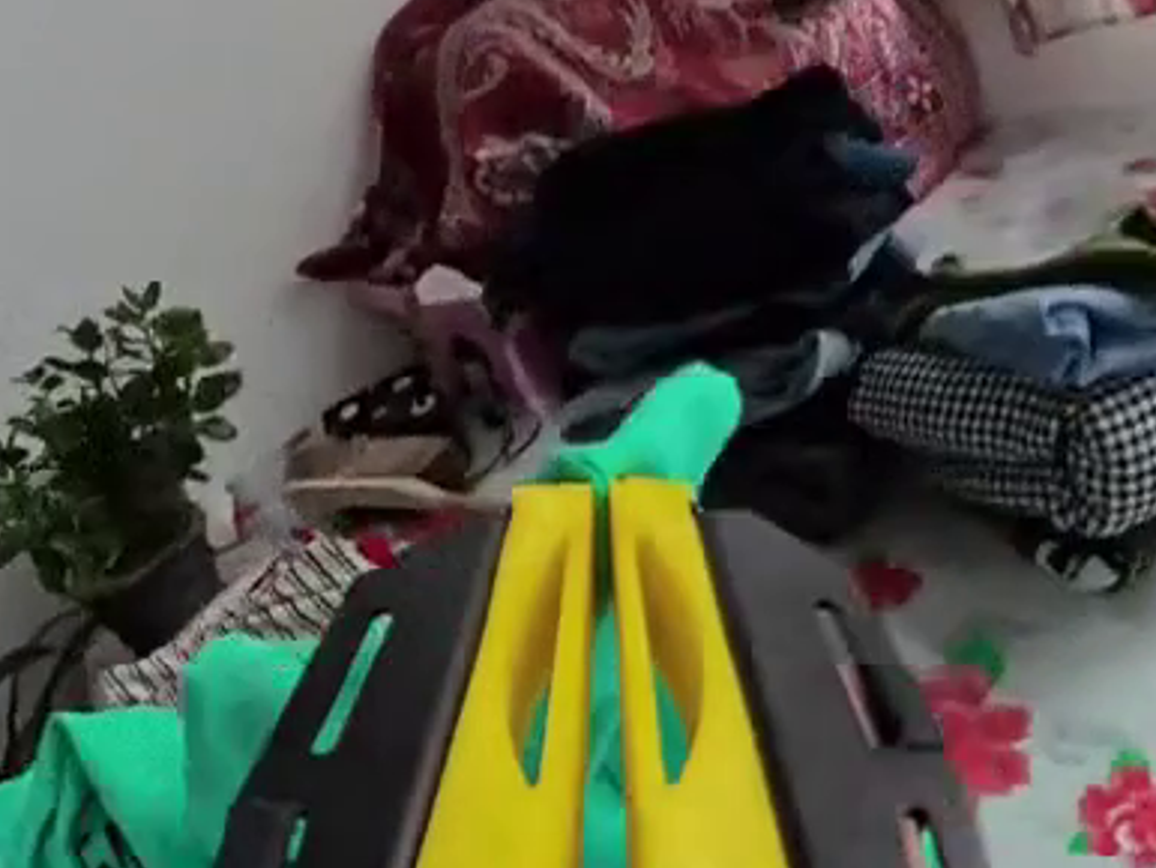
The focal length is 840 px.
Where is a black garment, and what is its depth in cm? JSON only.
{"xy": [756, 199], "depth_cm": 68.7}
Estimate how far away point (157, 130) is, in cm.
123.8
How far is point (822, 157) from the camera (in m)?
0.65
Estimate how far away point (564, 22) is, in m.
1.21
